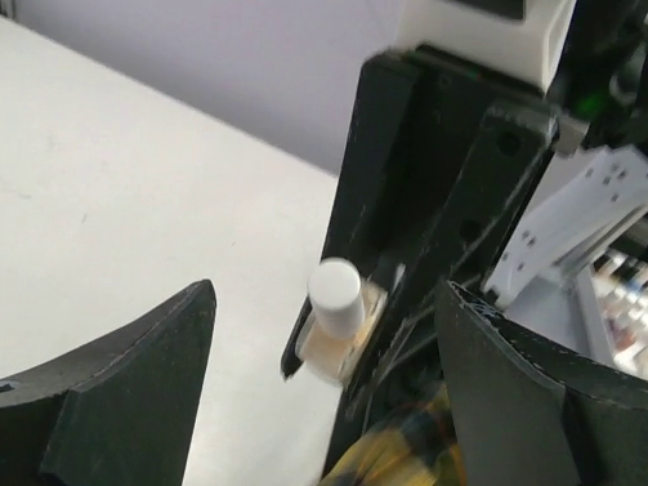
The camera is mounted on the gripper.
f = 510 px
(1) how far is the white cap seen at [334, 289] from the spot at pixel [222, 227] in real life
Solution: 514 mm
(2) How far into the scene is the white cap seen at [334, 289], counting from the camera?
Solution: 149 mm
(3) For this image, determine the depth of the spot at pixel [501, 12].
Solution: 160 mm
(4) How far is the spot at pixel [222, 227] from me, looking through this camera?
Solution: 644 mm
